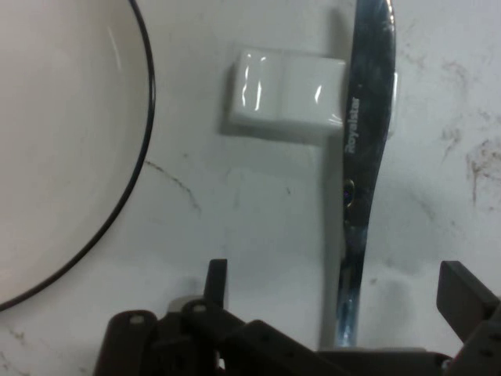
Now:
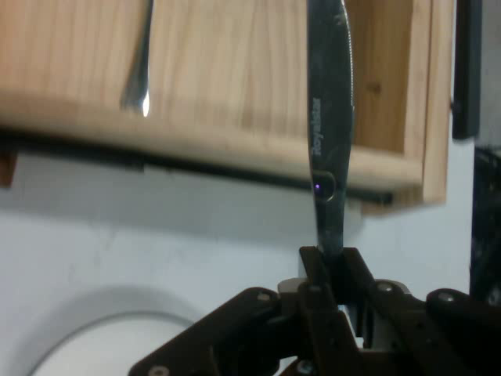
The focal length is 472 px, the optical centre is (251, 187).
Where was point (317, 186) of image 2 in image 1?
moved
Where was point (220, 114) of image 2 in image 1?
out of view
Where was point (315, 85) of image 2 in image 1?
moved
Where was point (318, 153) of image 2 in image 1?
moved
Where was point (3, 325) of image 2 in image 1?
out of view
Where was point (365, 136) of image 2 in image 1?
out of view
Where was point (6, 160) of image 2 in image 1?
out of view
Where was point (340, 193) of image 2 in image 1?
moved
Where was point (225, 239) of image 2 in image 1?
out of view
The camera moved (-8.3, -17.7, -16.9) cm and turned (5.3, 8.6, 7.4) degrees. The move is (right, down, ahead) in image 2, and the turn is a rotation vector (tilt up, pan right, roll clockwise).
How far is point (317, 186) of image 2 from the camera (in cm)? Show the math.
In image 1: it moved, so can't triangulate
Depth ~ 16.6 cm
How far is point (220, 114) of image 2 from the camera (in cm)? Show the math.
In image 1: out of view, so can't triangulate
Depth ~ 40.8 cm
